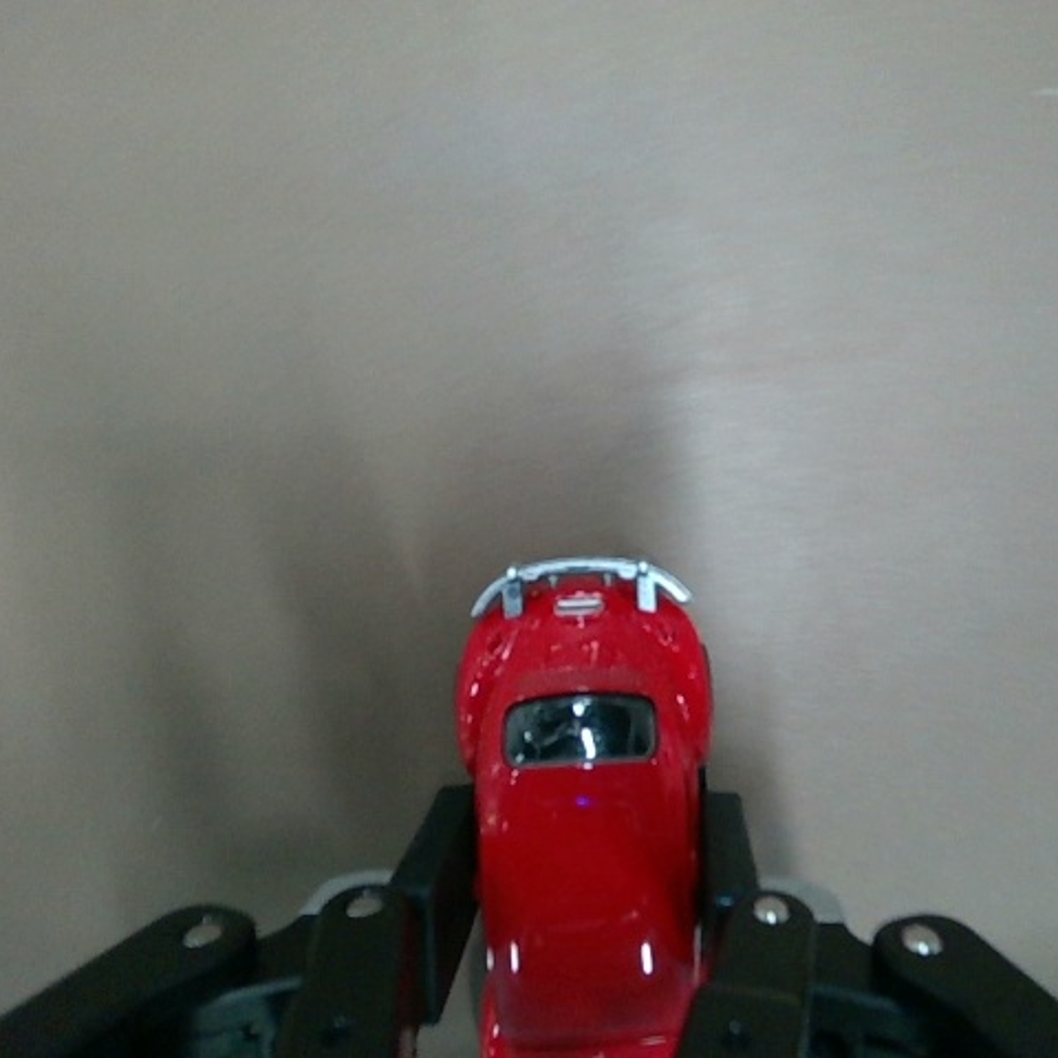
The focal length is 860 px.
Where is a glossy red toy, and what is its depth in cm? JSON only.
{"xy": [585, 671], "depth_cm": 13.8}
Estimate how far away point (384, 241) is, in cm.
16.0
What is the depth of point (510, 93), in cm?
16.0
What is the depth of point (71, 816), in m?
0.163
